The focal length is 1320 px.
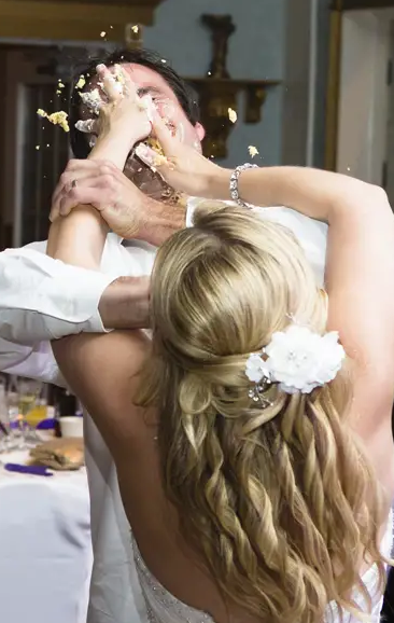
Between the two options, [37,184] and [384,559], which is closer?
[384,559]

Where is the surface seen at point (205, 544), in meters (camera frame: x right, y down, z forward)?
(0.01, 0.22, 1.27)

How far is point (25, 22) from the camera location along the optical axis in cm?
667

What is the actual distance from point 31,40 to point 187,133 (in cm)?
521

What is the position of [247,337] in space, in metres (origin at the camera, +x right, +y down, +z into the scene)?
(0.05, 0.02, 1.22)

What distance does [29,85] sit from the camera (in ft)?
22.8

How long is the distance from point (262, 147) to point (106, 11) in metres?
1.09

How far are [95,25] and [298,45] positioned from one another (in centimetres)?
106

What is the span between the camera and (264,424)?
1245 millimetres

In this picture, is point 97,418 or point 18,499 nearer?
point 97,418

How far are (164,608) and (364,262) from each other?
1.39 ft

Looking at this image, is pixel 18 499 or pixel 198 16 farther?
pixel 198 16

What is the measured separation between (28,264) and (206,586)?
39 cm

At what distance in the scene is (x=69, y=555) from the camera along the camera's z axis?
8.19 ft

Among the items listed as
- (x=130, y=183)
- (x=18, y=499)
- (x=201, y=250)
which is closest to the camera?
(x=201, y=250)

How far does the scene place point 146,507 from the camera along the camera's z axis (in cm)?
137

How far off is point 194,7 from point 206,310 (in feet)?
19.4

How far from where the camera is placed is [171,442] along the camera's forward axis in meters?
1.26

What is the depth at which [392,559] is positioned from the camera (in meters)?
1.35

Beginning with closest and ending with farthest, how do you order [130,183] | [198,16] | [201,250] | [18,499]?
[201,250] < [130,183] < [18,499] < [198,16]

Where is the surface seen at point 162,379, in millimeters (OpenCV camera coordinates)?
(-34, 66, 1274)

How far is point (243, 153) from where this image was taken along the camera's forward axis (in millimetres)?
6991

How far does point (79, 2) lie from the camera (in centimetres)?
673
